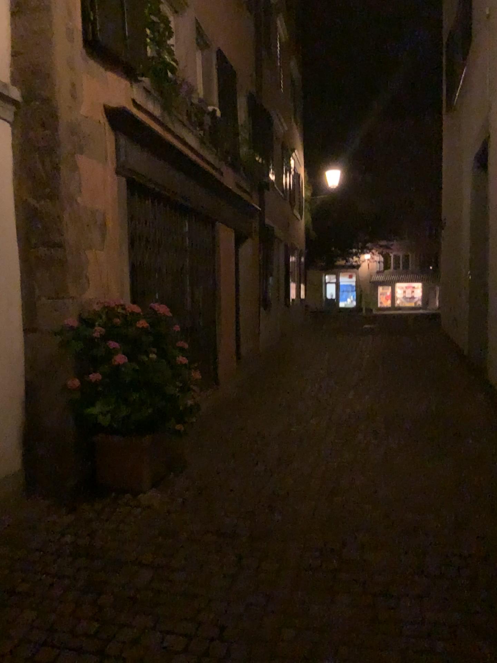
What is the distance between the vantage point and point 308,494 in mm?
3713

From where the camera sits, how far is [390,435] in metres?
4.88

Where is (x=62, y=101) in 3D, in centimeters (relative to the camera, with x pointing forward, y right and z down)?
(368, -123, -148)

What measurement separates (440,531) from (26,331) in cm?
286

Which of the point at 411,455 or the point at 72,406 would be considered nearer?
the point at 72,406

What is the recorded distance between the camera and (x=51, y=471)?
374cm

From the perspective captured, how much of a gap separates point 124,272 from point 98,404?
125cm

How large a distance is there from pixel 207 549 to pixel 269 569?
0.39 m

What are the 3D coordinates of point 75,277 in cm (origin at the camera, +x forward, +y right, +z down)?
(378, -118, -32)

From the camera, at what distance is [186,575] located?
278 centimetres

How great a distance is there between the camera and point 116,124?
4.23 metres

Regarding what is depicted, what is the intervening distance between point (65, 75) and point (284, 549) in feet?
10.9

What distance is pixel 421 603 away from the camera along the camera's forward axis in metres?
2.47

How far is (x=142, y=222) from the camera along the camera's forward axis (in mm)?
4789

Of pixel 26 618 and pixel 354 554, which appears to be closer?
pixel 26 618

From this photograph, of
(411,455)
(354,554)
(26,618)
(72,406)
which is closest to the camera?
(26,618)

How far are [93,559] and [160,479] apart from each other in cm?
106

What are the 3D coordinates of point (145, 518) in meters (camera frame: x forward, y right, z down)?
(3.40, -0.63, 1.19)

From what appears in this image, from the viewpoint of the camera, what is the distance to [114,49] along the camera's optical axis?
164 inches

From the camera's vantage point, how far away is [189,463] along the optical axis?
4.32m

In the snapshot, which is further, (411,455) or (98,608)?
(411,455)

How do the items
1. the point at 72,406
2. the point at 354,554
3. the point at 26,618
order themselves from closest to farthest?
the point at 26,618, the point at 354,554, the point at 72,406

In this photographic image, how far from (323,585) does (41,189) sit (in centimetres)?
292
